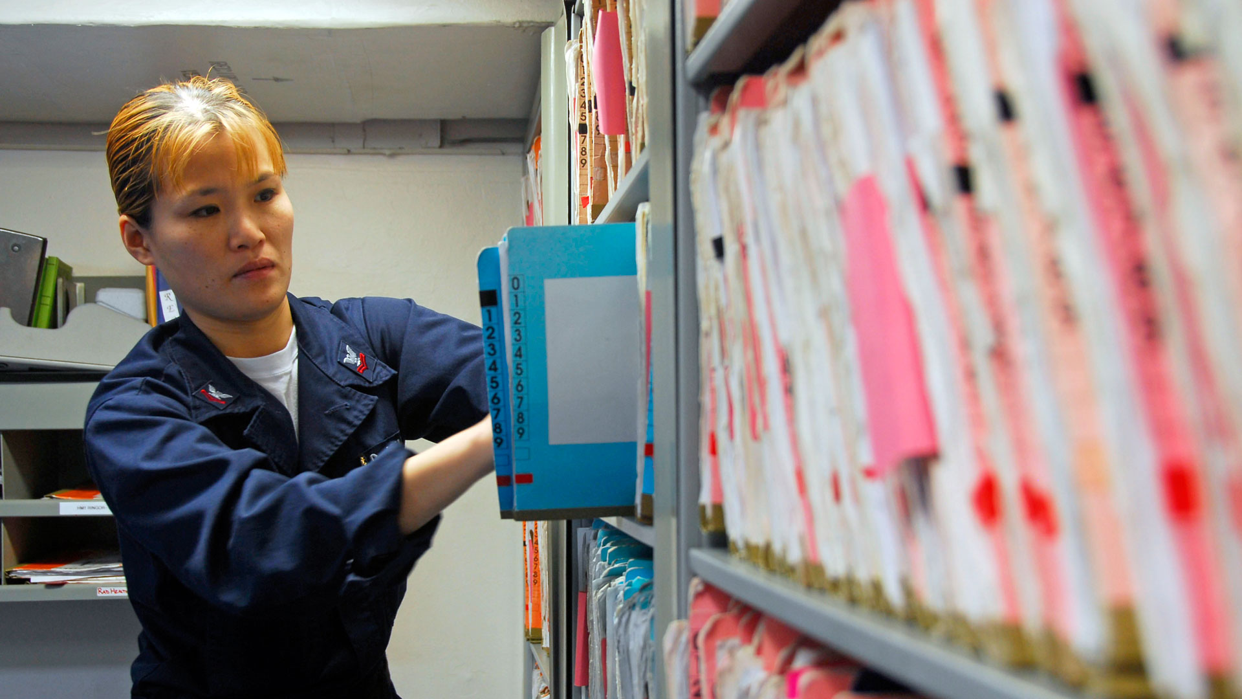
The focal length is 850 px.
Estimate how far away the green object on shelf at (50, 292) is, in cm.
230.5
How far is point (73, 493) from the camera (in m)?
2.227
